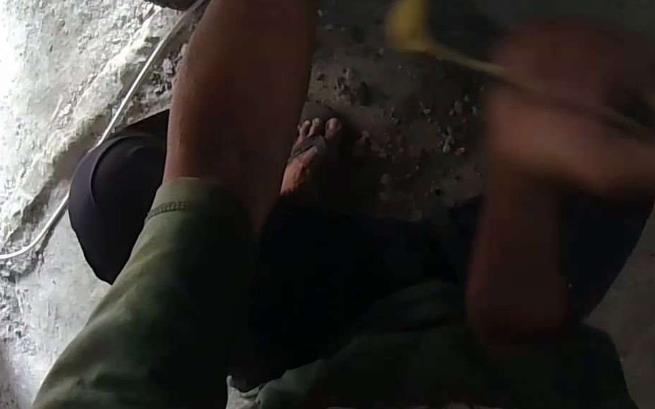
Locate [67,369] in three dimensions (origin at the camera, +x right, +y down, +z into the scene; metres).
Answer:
(-0.124, 0.081, 0.174)

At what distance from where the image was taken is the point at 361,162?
75.2cm

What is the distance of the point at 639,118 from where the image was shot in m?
0.156

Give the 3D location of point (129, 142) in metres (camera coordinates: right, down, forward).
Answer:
(-0.162, -0.049, 0.332)

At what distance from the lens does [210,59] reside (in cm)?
24.8

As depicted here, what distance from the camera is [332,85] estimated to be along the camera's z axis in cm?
73.9

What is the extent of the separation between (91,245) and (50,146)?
0.694 m

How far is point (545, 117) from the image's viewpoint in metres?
0.188

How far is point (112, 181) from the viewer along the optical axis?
31.2 cm

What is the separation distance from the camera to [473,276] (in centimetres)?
33.6

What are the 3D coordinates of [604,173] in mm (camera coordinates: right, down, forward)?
(126, -13, 171)

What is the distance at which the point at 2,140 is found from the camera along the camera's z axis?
0.922m

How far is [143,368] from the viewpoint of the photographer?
175mm

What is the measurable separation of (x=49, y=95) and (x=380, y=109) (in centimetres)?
76.7
